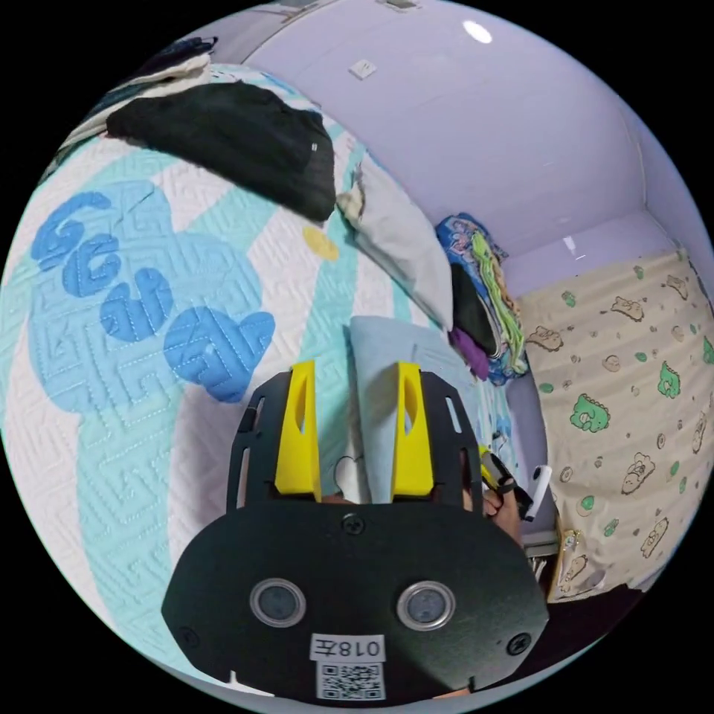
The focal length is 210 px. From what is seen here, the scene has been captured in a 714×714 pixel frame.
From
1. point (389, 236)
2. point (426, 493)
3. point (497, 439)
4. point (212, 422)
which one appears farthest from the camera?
point (497, 439)

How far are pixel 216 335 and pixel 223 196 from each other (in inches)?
6.47

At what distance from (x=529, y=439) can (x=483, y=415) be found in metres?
0.634

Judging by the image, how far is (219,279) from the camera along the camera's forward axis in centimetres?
13.8

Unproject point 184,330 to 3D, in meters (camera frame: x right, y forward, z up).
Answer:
(-0.116, 0.109, 0.021)

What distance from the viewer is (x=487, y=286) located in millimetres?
885

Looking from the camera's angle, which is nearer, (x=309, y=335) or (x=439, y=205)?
(x=309, y=335)

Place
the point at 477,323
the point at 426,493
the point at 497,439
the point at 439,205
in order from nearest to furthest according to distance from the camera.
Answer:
the point at 426,493
the point at 477,323
the point at 497,439
the point at 439,205

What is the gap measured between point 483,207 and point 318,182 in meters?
1.359

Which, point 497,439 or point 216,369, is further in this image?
point 497,439

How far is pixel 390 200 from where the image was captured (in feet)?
1.191

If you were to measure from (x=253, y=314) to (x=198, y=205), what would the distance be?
13.2cm

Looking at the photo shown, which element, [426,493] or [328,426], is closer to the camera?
[426,493]

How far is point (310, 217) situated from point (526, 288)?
1.538m

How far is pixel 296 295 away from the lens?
19.7 cm

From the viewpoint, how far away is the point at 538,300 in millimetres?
1028

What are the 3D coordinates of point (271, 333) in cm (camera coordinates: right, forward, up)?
(-7.2, 16.4, 2.4)

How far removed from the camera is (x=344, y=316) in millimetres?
246

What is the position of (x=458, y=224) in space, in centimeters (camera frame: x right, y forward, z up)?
(60.4, 102.1, 83.6)

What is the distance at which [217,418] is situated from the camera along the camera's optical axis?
0.113 meters

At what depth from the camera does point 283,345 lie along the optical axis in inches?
6.64

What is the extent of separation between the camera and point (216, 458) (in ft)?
0.341

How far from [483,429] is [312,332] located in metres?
0.702
